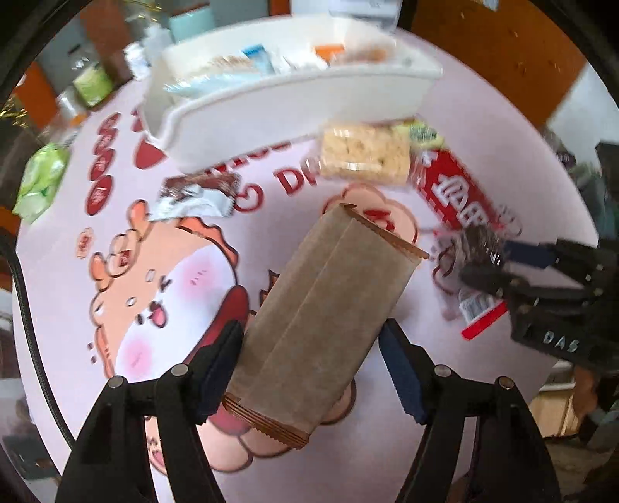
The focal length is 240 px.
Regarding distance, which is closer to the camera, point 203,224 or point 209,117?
point 209,117

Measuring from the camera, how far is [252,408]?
0.264ft

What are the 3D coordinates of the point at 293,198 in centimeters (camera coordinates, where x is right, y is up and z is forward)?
(-1.2, 5.5, 19.8)

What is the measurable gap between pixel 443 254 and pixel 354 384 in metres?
0.131

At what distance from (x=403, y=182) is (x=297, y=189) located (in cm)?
9.2

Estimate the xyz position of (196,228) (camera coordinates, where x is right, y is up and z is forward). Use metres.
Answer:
(-0.095, 0.029, 0.187)

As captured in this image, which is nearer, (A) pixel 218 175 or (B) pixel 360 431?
(B) pixel 360 431

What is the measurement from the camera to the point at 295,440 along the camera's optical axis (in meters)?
0.077

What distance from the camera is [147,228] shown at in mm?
187

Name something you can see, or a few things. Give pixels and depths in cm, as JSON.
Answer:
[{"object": "pink printed tablecloth", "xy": [174, 271], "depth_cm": 17.4}, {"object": "brown paper snack packet", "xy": [333, 310], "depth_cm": 8.7}, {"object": "bin", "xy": [290, 112], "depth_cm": 18.0}]

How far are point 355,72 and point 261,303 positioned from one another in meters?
0.206

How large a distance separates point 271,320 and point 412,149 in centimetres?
21.2

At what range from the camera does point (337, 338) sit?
0.286ft

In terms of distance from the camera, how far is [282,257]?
180 mm

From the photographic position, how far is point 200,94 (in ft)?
0.632

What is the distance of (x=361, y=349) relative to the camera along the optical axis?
86 mm

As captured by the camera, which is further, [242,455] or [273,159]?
[273,159]

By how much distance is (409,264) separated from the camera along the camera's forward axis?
8.9 centimetres
